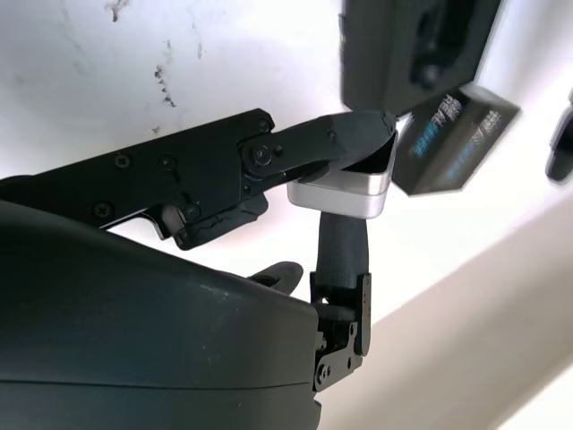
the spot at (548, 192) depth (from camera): 27.3in
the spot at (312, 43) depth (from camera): 7.7in
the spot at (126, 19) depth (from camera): 5.7in
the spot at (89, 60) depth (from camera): 5.8in
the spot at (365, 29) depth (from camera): 7.1in
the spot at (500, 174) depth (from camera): 19.3in
